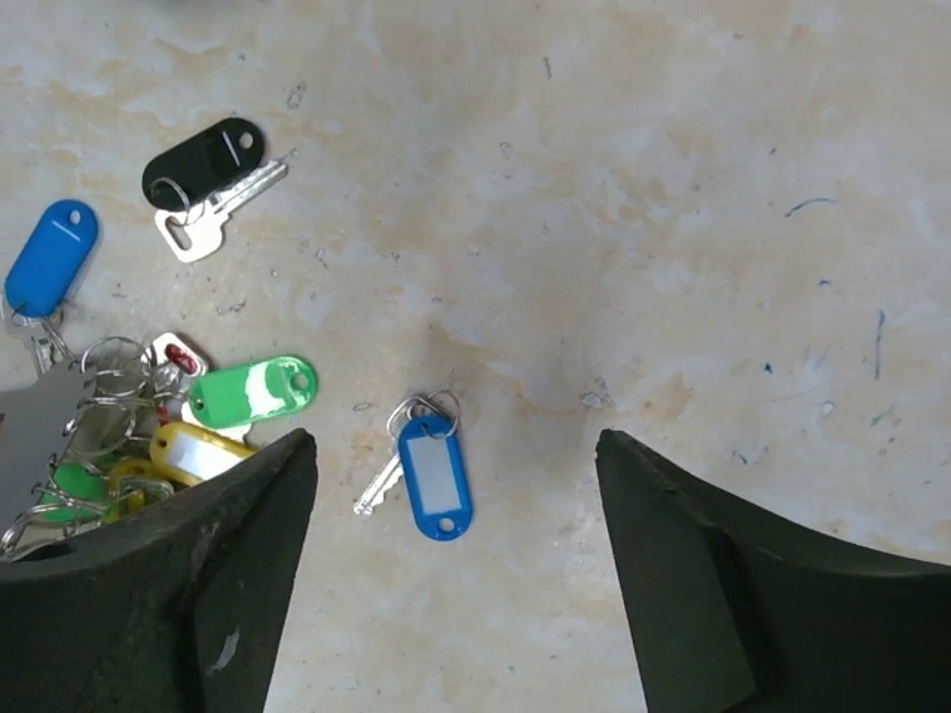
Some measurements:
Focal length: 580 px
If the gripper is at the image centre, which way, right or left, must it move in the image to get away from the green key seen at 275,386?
Right
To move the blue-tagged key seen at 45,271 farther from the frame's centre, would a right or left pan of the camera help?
Right
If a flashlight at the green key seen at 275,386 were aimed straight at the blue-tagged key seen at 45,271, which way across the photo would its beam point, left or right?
Left
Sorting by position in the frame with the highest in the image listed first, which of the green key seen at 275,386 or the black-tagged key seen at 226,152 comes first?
The black-tagged key
